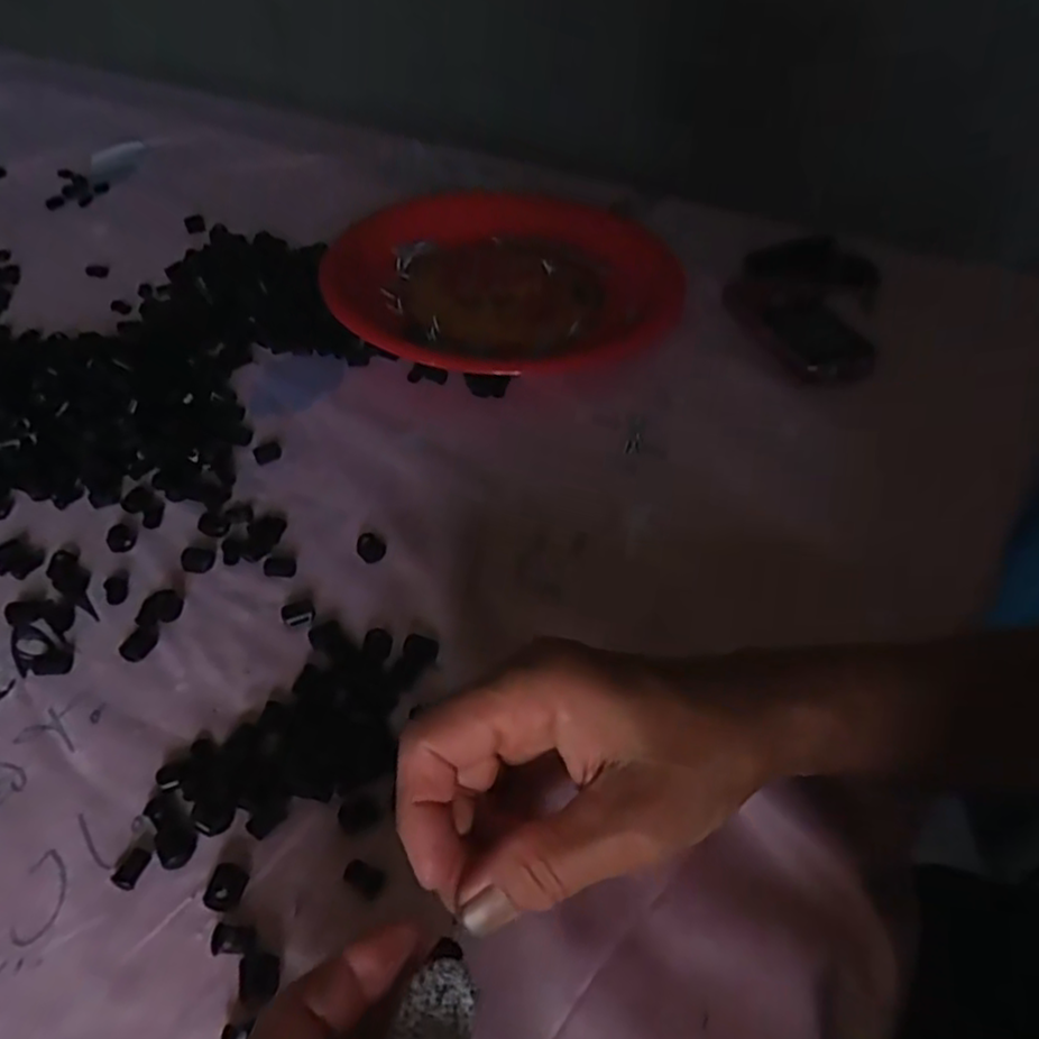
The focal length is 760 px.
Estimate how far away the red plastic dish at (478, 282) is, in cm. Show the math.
Endpoints: (318, 282), (684, 282)
Real span ~ 27.7 cm
Span in the image = 684 - 318 = 366 px
Distance from the camera = focal length * real span / span in the image = 760 * 27.7 / 366 = 57.5 cm
